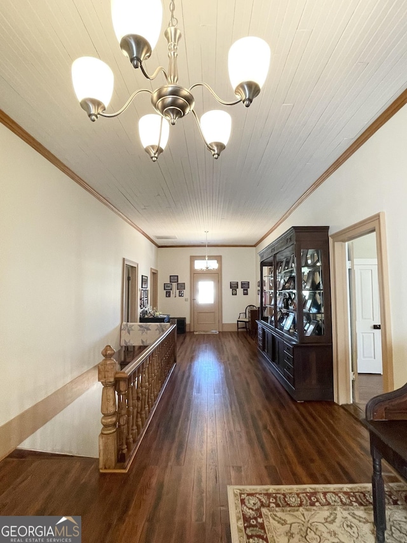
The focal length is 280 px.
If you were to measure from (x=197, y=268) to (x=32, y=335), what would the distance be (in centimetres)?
749

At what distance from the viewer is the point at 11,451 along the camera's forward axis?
261 cm

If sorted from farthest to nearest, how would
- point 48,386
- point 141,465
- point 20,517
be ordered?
point 48,386 → point 141,465 → point 20,517

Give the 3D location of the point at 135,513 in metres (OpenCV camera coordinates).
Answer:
(-0.44, 1.58, 1.80)

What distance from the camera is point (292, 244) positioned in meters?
4.14

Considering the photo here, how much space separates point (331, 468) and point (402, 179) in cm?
252

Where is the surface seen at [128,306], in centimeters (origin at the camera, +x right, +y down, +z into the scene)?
(-205, 95, 747)

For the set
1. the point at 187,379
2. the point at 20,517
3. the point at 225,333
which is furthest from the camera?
the point at 225,333

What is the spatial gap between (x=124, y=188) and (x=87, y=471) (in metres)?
3.75

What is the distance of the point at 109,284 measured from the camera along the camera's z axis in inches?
212

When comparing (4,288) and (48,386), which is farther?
(48,386)

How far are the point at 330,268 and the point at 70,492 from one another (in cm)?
370

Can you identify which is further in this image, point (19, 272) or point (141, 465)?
point (19, 272)

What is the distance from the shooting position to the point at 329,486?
2051 millimetres

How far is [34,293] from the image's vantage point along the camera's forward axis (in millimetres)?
3047

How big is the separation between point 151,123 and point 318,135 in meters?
2.09

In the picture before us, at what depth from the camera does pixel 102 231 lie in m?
5.07

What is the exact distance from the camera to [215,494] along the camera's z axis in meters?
1.99

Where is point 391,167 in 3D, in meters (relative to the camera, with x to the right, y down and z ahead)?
(1.73, -0.96, 2.54)

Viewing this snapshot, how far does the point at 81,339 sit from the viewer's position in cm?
419

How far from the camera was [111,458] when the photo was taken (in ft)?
7.23

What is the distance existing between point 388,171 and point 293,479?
2.79 meters

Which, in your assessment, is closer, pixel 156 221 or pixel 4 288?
pixel 4 288
